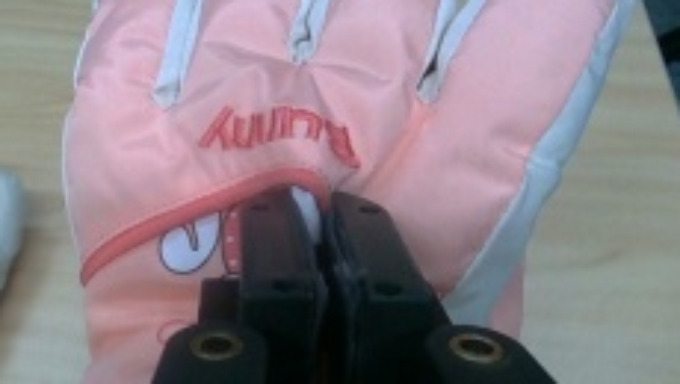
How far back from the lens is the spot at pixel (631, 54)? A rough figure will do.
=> The camera is 357 millimetres from the spot at pixel (631, 54).
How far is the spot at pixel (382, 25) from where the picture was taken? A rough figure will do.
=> That's 131 millimetres.
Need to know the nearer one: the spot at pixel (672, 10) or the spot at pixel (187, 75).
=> The spot at pixel (187, 75) sits closer.
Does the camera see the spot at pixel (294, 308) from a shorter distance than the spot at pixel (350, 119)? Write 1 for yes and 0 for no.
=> 1
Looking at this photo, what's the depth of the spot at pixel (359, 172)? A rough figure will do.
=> Roughly 123 millimetres.
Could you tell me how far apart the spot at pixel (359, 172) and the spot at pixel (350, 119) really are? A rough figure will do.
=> Somewhere around 10 millimetres.
